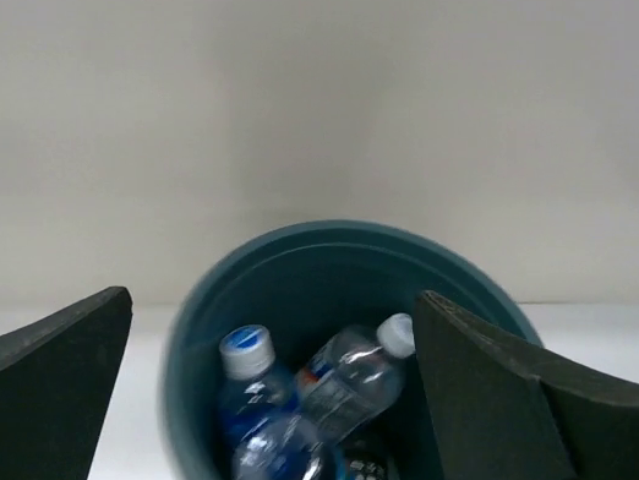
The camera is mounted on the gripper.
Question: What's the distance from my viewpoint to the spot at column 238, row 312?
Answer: Around 13.3 inches.

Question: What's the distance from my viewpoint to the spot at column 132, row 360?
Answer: Around 20.4 inches.

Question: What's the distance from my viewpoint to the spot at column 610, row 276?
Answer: Around 23.7 inches.

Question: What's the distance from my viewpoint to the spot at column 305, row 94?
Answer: Around 14.6 inches.

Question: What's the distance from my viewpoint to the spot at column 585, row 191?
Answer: Around 18.9 inches.

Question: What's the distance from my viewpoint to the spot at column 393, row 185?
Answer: Around 17.9 inches.

